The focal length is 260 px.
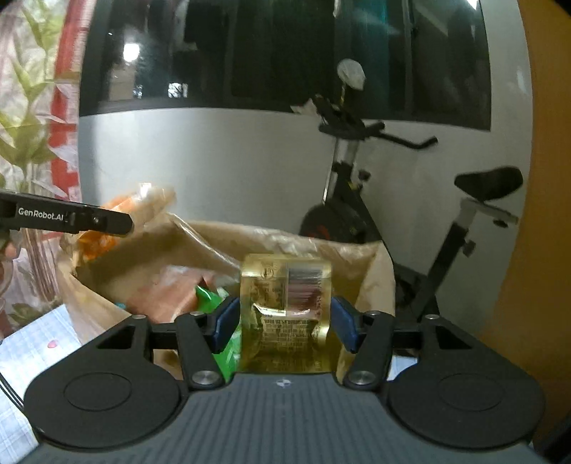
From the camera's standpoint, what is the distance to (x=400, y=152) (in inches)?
49.93

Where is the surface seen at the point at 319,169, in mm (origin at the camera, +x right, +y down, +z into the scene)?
(250, -451, 1735)

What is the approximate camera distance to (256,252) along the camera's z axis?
331mm

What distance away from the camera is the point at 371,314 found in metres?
0.10

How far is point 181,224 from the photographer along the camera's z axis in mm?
365

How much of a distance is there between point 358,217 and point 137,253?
3.667ft

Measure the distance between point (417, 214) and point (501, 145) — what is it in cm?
57.7

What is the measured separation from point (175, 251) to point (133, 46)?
1.38 meters

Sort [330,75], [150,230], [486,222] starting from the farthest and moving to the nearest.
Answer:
[330,75], [486,222], [150,230]

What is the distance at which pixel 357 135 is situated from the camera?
2.855ft

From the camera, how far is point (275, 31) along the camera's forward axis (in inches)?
54.84

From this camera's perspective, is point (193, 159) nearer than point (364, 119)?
Yes

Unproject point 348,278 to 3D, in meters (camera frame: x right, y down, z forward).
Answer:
(0.072, 0.046, 0.284)

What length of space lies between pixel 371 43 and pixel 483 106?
1.05 meters

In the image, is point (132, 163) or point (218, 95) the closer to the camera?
point (132, 163)

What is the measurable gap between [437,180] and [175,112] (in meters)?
1.31

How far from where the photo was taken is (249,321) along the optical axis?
0.439ft

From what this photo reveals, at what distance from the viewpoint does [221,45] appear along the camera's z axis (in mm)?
1262

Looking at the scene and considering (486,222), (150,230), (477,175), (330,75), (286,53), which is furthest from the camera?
(330,75)

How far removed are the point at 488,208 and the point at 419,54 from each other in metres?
1.12

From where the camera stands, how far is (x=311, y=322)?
0.439ft

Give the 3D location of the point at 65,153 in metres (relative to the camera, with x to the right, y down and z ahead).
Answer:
(-0.677, -0.259, 0.594)

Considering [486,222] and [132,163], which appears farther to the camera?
[132,163]
